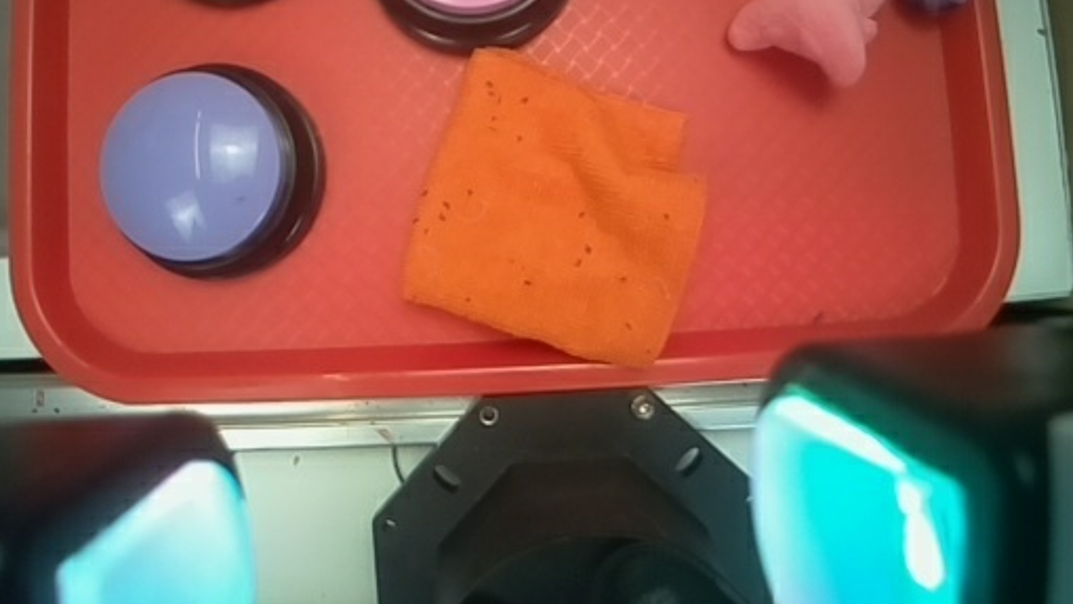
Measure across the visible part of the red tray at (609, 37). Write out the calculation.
Actual size ≈ 40.8 cm
Opposite edges: (15, 51), (995, 29)
Apparent size = √((995 − 15)² + (51 − 29)²) = 980 px
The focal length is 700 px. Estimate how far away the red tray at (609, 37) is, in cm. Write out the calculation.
Depth = focal length × actual size / apparent size = 700 × 40.8 / 980 = 29.1 cm
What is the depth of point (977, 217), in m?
0.282
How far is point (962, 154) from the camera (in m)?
0.286
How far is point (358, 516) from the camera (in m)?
0.284
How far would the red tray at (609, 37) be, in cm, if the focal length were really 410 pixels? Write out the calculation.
Depth = focal length × actual size / apparent size = 410 × 40.8 / 980 = 17.1 cm
